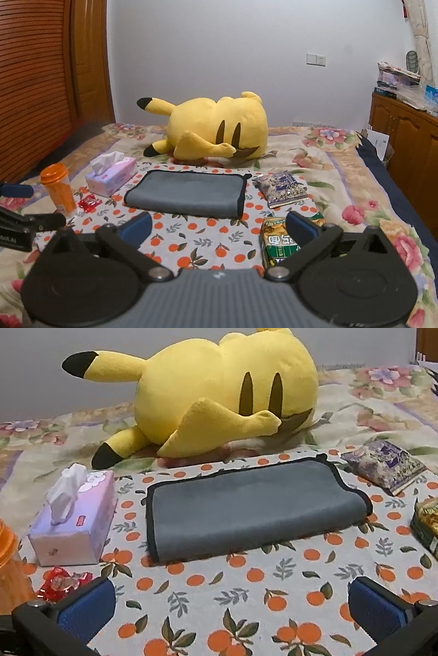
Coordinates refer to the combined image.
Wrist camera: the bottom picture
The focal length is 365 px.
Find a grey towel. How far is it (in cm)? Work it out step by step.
Position in the image: (251, 508)
Edge pixels: (146, 526), (357, 489)
Span in pixels = √((357 - 146)² + (526 - 489)²) = 214 px
Real span ≈ 31.2 cm
Distance from the camera = focal length · real span / span in pixels = 365 · 31.2 / 214 = 53.2 cm
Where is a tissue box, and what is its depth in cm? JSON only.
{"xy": [75, 520], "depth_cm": 43.6}
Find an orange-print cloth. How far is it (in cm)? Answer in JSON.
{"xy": [231, 622], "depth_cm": 36.5}
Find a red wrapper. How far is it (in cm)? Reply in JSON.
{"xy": [63, 583], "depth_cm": 40.1}
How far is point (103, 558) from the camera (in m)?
0.460
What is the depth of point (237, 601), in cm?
38.9
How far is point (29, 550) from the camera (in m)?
0.470
